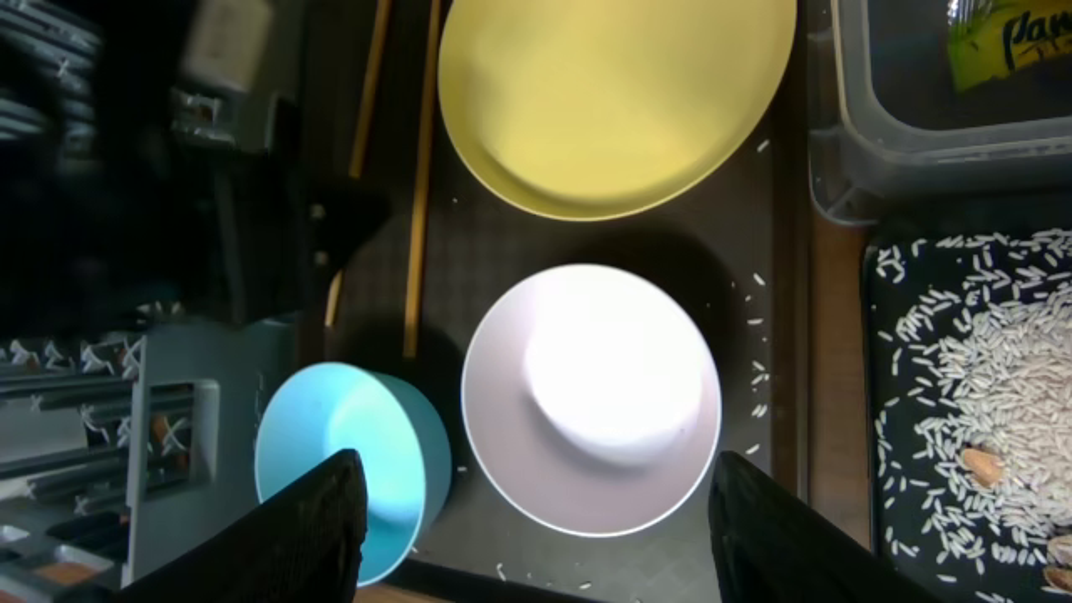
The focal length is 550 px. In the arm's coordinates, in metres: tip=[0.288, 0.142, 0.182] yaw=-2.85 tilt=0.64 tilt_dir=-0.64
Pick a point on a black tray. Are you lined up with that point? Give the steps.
Black tray: at (1017, 216)
Spot straight below the gripper: (685, 397)
Gap right in the picture ~ 0.131 m
Gap up in the picture ~ 0.078 m
Picture right, in the arm's axes = (cos(yaw), sin(yaw)) = (cos(-2.85), sin(-2.85)) = (-0.958, -0.287)
Picture up, in the arm's axes = (-sin(yaw), cos(yaw)) = (0.287, -0.958)
Move = gap right * picture right + gap up * picture up = 0.131 * (-0.958, -0.287) + 0.078 * (0.287, -0.958) = (-0.103, -0.112) m
Target = tip + move = (0.288, 0.142) + (-0.103, -0.112) = (0.185, 0.030) m
Distance to move = sqrt((-0.103)**2 + (-0.112)**2) = 0.152 m
Lined up (within 0.02 m)? 0.152 >= 0.02, so no
